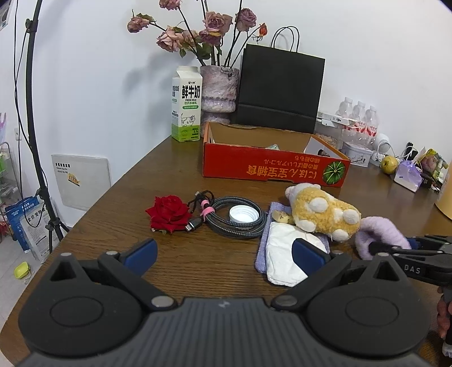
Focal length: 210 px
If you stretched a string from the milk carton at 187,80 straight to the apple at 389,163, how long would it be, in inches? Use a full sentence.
The straight-line distance between the milk carton at 187,80 and the apple at 389,163 is 29 in.

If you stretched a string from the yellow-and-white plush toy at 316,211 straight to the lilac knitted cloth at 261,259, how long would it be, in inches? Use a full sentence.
The straight-line distance between the yellow-and-white plush toy at 316,211 and the lilac knitted cloth at 261,259 is 4 in.

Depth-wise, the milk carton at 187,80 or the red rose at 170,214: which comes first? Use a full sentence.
Of the milk carton at 187,80 and the red rose at 170,214, the lower depth value goes to the red rose.

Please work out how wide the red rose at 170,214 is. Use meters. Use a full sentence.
From the image, the width of the red rose at 170,214 is estimated at 0.05 m.

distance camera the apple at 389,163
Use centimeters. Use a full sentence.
Along the camera's viewing axis, the apple at 389,163 is 57 cm out.

